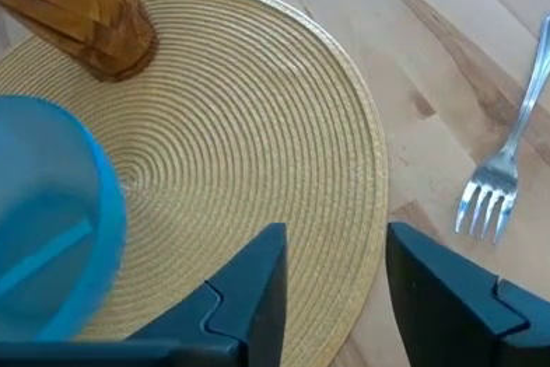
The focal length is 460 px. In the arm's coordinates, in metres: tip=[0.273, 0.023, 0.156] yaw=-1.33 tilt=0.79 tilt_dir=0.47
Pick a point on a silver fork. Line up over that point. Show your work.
Silver fork: pixel (497, 177)
Spot straight below the gripper: (388, 317)
Gap right in the picture ~ 0.071 m
Gap up in the picture ~ 0.079 m
Picture right, in the arm's axes = (cos(yaw), sin(yaw)) = (cos(-1.33), sin(-1.33)) = (0.238, -0.971)
Picture up, in the arm's axes = (-sin(yaw), cos(yaw)) = (0.971, 0.238)
Move = gap right * picture right + gap up * picture up = 0.071 * (0.238, -0.971) + 0.079 * (0.971, 0.238) = (0.094, -0.050) m
New position = tip + move = (0.273, 0.023) + (0.094, -0.050) = (0.367, -0.027) m
Length of the move = sqrt(0.094**2 + (-0.050)**2) = 0.106 m
Lined up to begin with (within 0.02 m)? 0.106 >= 0.02, so no
